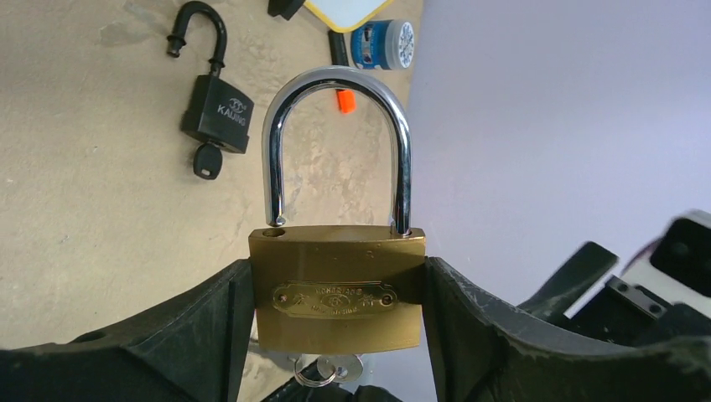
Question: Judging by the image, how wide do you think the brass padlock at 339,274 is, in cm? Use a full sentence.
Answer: To fit around the brass padlock at 339,274, the fingers should spread 5.4 cm.

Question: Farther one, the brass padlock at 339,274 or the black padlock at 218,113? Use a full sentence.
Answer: Given the brass padlock at 339,274 and the black padlock at 218,113, the farther one from the lens is the black padlock.

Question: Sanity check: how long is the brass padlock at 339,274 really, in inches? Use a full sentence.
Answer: The true length of the brass padlock at 339,274, not its pixel size, is 4.2 in.

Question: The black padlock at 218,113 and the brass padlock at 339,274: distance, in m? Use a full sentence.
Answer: A straight line from the black padlock at 218,113 to the brass padlock at 339,274 would be 0.204 m long.

